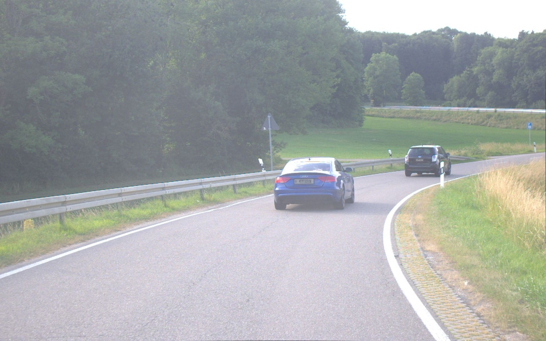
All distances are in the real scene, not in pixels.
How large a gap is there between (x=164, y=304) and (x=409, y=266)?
485cm

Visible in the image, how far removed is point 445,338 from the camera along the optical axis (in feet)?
27.5

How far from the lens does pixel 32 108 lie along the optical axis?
234 ft

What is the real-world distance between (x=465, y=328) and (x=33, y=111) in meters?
68.3

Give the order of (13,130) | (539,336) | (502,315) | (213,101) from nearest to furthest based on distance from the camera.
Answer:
1. (539,336)
2. (502,315)
3. (13,130)
4. (213,101)

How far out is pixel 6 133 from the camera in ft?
233

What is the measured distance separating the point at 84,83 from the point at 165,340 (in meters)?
63.8

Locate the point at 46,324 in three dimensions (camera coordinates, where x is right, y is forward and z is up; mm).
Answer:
(-2031, 8795, -1415)

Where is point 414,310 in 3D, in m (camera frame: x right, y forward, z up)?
(1.45, 9.83, -1.44)

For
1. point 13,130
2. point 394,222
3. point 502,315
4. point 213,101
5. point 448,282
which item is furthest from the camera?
point 213,101

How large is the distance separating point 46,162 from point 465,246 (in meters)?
58.5

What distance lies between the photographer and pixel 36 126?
6894 cm

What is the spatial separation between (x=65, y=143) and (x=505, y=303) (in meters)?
64.8

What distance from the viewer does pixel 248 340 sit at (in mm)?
8269

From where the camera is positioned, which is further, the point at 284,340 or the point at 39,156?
the point at 39,156

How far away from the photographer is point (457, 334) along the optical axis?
8619mm

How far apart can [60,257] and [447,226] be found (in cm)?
886

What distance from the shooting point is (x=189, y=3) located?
78.8 meters

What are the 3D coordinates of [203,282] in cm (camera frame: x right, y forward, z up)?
(-82, 1179, -138)

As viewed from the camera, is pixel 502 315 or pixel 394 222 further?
pixel 394 222

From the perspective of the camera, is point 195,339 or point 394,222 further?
point 394,222

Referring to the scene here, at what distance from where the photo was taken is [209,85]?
78946mm

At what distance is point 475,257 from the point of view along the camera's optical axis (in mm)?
14744
